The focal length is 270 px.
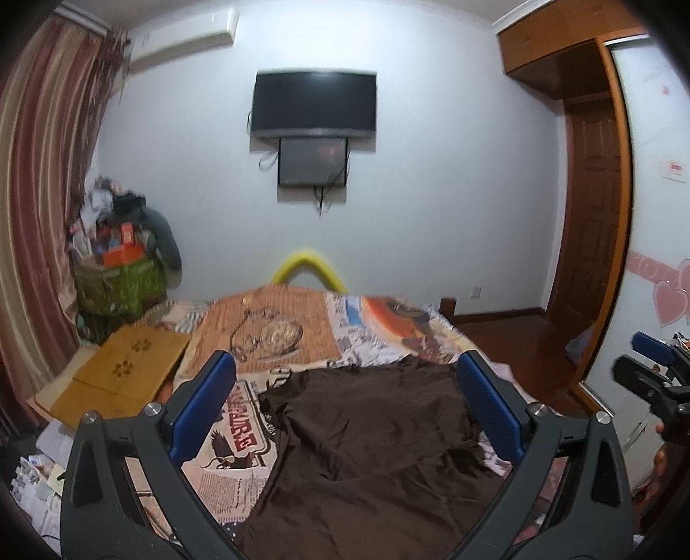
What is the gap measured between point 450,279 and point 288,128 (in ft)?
4.804

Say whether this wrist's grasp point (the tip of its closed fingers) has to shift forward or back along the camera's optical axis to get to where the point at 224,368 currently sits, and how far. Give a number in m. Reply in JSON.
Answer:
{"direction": "back", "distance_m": 0.026}

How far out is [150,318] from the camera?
0.889m

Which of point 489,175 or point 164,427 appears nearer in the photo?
point 164,427

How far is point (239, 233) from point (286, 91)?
3.009 ft

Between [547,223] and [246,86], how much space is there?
2.525 metres

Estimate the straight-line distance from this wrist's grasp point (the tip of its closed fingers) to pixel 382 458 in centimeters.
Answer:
29.1

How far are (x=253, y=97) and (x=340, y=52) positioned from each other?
0.624 meters

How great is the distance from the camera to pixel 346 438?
1.141 ft

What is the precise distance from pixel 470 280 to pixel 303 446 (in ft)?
5.917

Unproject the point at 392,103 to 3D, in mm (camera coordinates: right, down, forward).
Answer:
(291, -1091, 1376)

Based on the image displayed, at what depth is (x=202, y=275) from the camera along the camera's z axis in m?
1.578

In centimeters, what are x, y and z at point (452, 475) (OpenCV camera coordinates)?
(14.7, 27.3, 26.8)

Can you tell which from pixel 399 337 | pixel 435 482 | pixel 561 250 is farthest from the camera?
pixel 561 250

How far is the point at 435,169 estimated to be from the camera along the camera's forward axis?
60.68 inches

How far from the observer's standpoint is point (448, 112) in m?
1.420

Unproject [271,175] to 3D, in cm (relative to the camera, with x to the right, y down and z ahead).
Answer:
(-44.0, -61.4, 144.9)

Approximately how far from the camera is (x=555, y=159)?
158.7cm

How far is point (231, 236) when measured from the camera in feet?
5.020

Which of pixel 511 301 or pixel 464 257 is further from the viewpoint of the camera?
pixel 511 301

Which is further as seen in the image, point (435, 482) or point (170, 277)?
point (170, 277)

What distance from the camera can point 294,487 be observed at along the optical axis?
25.2 cm

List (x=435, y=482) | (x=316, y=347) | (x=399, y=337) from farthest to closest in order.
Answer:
(x=399, y=337)
(x=316, y=347)
(x=435, y=482)

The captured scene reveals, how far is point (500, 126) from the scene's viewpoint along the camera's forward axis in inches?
58.03

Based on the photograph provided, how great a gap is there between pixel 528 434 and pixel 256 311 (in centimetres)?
82.7

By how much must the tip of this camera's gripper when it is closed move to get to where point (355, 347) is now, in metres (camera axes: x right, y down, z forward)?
(0.024, 0.138, 0.512)

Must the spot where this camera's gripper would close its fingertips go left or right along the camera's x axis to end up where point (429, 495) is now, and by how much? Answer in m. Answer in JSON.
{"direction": "right", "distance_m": 0.104}
